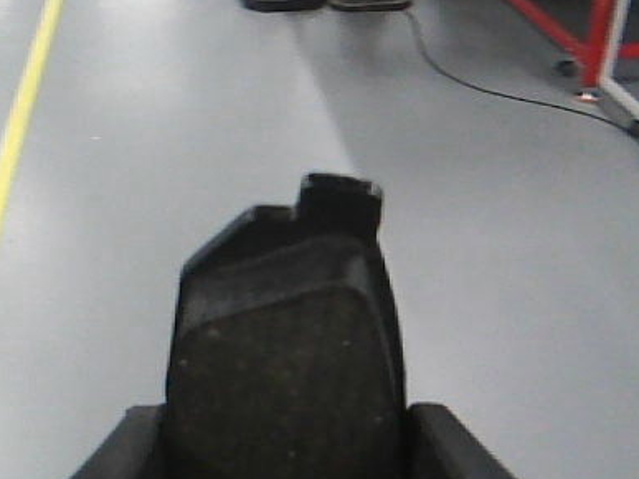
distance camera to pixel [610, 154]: 2458 mm.
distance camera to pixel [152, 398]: 1527 mm.
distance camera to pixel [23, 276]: 1858 mm.
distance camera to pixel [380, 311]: 119 mm.
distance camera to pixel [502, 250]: 2016 mm.
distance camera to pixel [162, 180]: 2254 mm.
